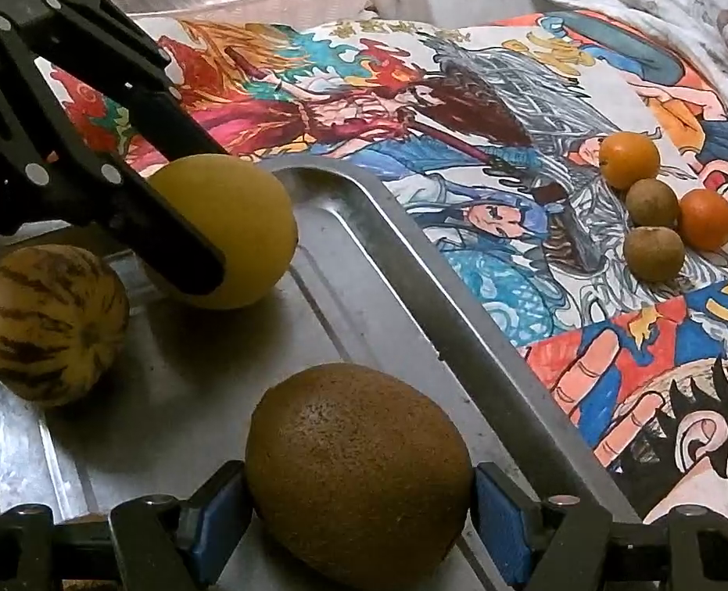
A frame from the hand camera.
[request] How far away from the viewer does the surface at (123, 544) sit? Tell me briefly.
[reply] Looks like 7.5 cm.
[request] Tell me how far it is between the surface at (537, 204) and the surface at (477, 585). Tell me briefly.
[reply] Best guess: 18.9 cm.
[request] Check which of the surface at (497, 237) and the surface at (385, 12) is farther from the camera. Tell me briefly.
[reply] I'd go with the surface at (385, 12).
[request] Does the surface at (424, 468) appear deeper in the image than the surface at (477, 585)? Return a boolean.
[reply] False
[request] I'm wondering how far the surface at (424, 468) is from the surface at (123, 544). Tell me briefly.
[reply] Looks like 7.1 cm.
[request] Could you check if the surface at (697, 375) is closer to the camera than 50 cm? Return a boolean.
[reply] True
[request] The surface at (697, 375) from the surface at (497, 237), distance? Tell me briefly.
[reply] That's roughly 11.1 cm.
